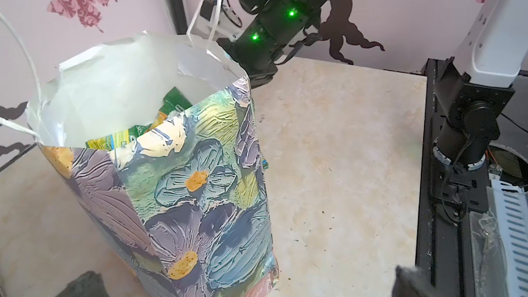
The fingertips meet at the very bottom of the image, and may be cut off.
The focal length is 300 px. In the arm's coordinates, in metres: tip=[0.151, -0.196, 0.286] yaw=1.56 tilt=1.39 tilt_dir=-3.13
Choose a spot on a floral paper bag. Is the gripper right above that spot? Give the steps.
Floral paper bag: at (172, 193)
Spot straight below the gripper: below the image
Error right in the image: about -0.059 m
Error up in the image: about 0.098 m
Image right, in the arm's axes = (cos(yaw), sin(yaw)) = (cos(1.56), sin(1.56)) = (0.011, 1.000)
Image up, in the arm's axes = (-sin(yaw), cos(yaw)) = (-1.000, 0.011)
Move = error right * image right + error up * image up = -0.059 * (0.011, 1.000) + 0.098 * (-1.000, 0.011) = (-0.099, -0.058) m
Target = tip + move = (0.151, -0.196) + (-0.099, -0.058) = (0.052, -0.254) m
Distance to move = sqrt((-0.099)^2 + (-0.058)^2) = 0.115 m
Lined up (within 0.02 m)? 0.115 >= 0.02, so no
